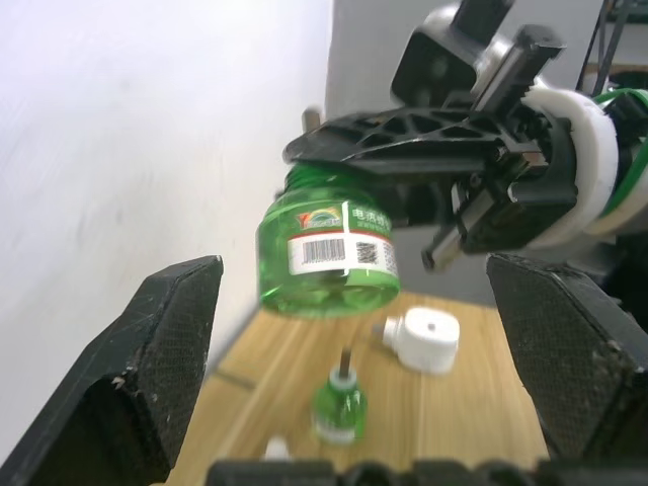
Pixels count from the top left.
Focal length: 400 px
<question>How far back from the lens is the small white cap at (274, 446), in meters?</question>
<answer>The camera is 0.280 meters from the small white cap at (274, 446).</answer>
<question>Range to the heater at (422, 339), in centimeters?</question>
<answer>It's 38.2 centimeters away.</answer>
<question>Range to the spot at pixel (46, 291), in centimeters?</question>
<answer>Its depth is about 20.2 centimeters.</answer>
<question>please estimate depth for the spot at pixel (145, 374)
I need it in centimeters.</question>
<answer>The spot at pixel (145, 374) sits about 6.2 centimeters away.</answer>
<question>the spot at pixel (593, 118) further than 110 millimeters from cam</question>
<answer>Yes.</answer>
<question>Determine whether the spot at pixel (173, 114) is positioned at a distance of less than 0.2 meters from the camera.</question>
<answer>No.</answer>
